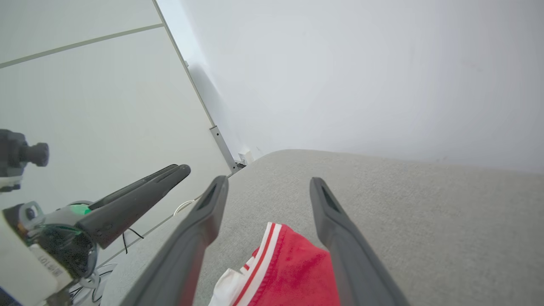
A string stretched from the spot at pixel (489, 277) to the spot at pixel (236, 203) would measure 0.35 m.
Between the spot at pixel (333, 135) and the spot at pixel (236, 203), the nearer to the camera turns out to be the spot at pixel (236, 203).
The distance from the spot at pixel (328, 111) to the spot at pixel (421, 191) is 0.52 m.
